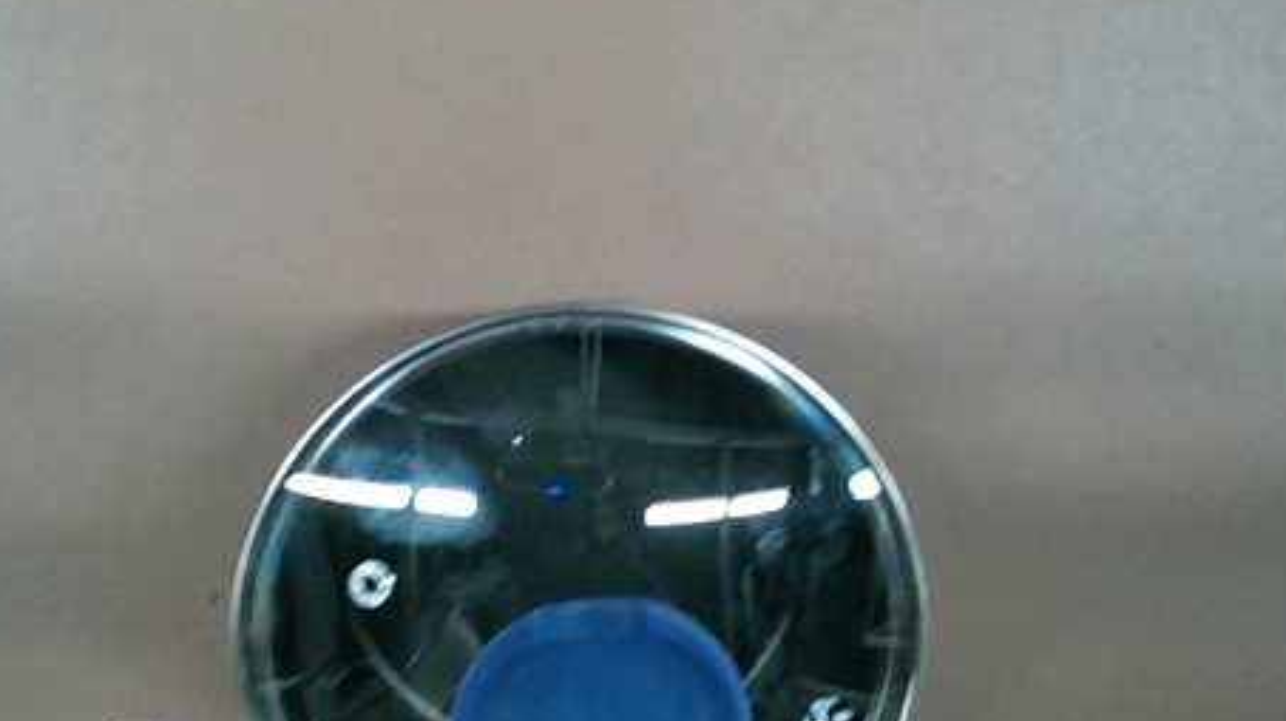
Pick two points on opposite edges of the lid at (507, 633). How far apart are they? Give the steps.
Physical size ≈ 16.7 cm
Endpoints: (234, 633), (921, 633)
Apparent size = 921 - 234 = 687 px
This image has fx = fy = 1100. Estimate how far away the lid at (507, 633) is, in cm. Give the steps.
Distance = focal length · physical size / apparent size = 1100 · 16.7 / 687 = 26.7 cm
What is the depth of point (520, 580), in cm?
26.5
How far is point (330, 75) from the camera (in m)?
0.334
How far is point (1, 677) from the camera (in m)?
0.361
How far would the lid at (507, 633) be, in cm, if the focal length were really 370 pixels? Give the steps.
Distance = focal length · physical size / apparent size = 370 · 16.7 / 687 = 9.0 cm
